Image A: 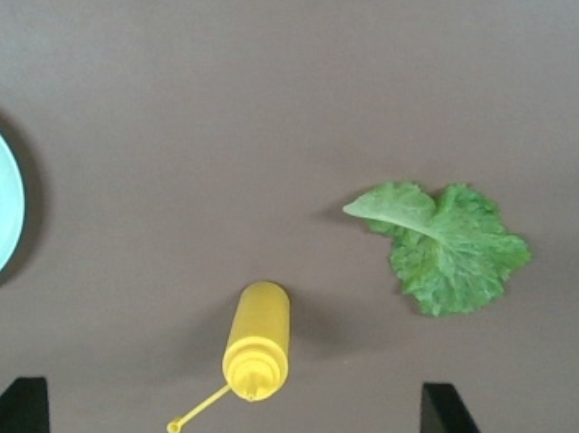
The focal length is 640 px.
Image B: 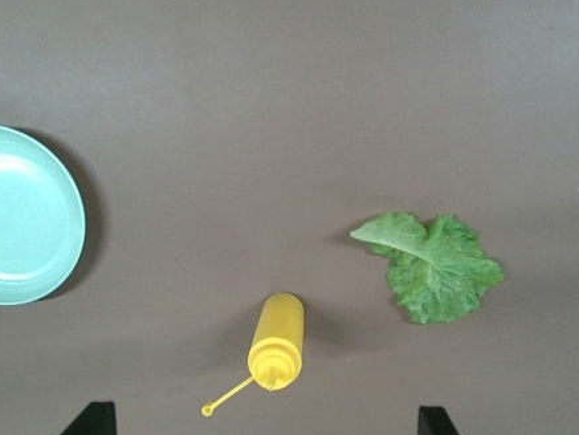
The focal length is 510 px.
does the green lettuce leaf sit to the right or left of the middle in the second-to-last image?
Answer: Right.
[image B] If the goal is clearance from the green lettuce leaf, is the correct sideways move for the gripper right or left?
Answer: Left.
